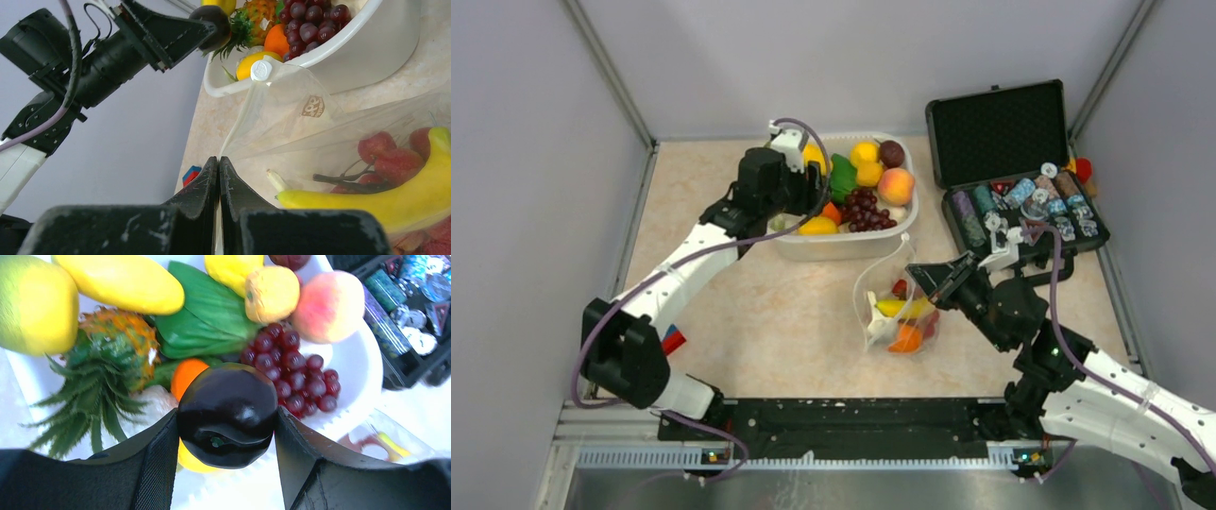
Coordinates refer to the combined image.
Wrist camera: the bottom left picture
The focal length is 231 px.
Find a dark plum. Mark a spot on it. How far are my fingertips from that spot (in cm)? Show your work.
Where the fingertips would meet: pixel (229, 412), depth ≈ 14.9 cm
Dark plum: pixel (229, 398), depth ≈ 11.7 cm
Ahead = object depth − fingertip depth = 11.7 − 14.9 = -3.2 cm
Right of the fingertips ≈ 0.0 cm
Down from the fingertips ≈ -1.1 cm
Straight-line distance = √(ahead² + right² + down²) = √((-3.2)² + 0.0² + (-1.1)²) = 3.4 cm
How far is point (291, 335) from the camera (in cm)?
23.6
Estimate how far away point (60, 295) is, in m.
0.165
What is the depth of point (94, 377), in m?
0.199
